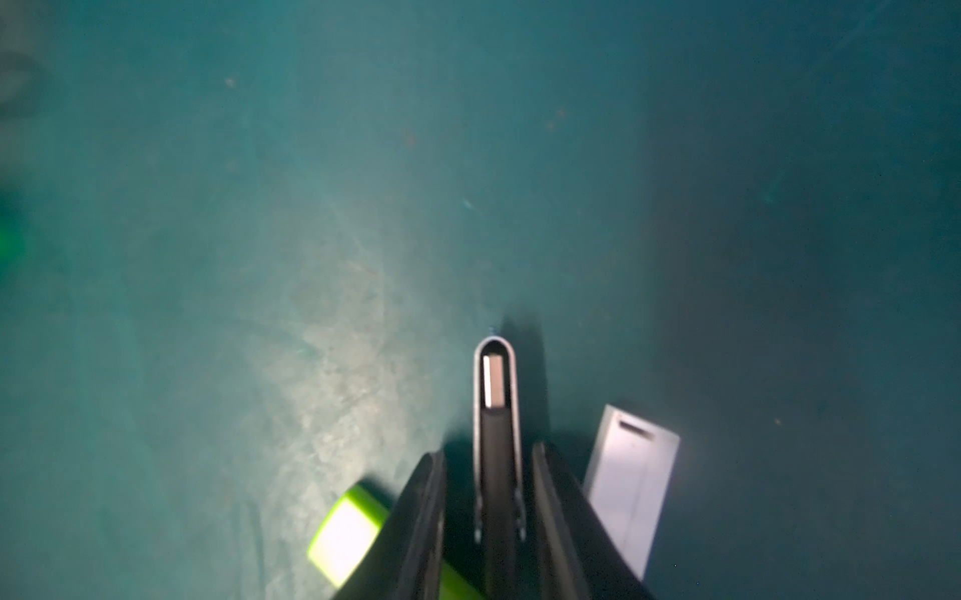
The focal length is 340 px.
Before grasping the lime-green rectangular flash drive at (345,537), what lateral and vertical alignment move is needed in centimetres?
Left by 3.6 cm / down by 0.7 cm
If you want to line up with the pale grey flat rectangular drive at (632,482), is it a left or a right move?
Right
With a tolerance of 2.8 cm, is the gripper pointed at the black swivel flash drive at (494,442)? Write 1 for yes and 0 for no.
1
